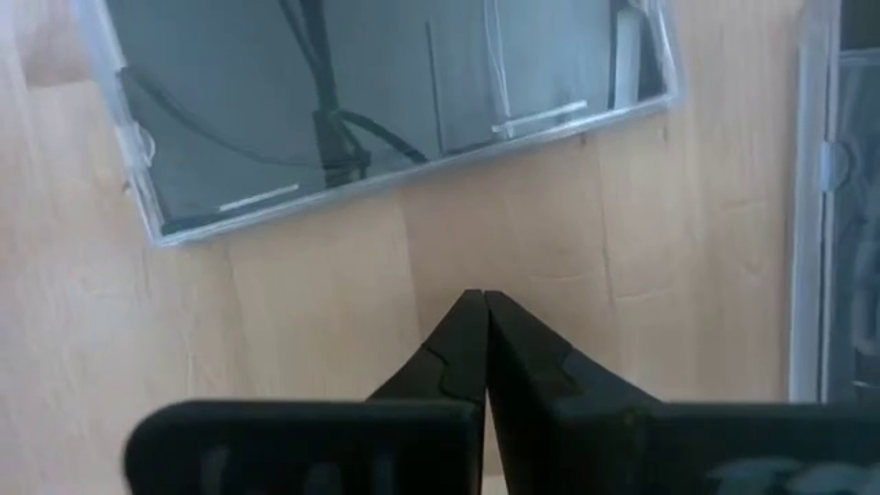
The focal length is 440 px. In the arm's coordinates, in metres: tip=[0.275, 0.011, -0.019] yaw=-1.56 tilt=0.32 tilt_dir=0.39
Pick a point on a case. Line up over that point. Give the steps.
Case: at (292, 103)
Going straight down, the gripper lands at: (481, 319)
Offset right in the image ≈ -0.042 m
Offset up in the image ≈ 0.050 m
Image right, in the arm's axes = (cos(yaw), sin(yaw)) = (cos(-1.56), sin(-1.56)) = (0.011, -1.000)
Image up, in the arm's axes = (-sin(yaw), cos(yaw)) = (1.000, 0.011)
Move = offset right * image right + offset up * image up = -0.042 * (0.011, -1.000) + 0.050 * (1.000, 0.011) = (0.050, 0.043) m
New position = tip + move = (0.275, 0.011) + (0.050, 0.043) = (0.325, 0.054) m
Distance to move = sqrt(0.050^2 + 0.043^2) = 0.066 m
Already lined up (within 0.02 m)? 0.066 >= 0.02, so no
